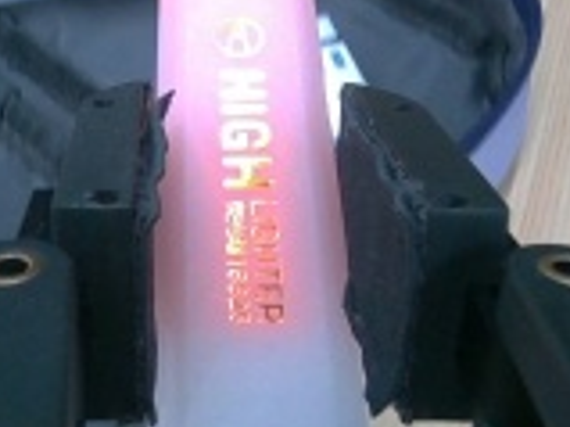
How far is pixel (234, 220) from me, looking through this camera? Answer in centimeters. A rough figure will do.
9 centimeters
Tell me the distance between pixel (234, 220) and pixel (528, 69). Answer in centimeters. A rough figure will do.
13 centimeters
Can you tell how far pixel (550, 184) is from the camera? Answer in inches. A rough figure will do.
9 inches
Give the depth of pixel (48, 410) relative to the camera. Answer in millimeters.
56 millimeters
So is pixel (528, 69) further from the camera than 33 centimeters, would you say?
No
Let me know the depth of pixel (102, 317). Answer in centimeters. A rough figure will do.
8 centimeters
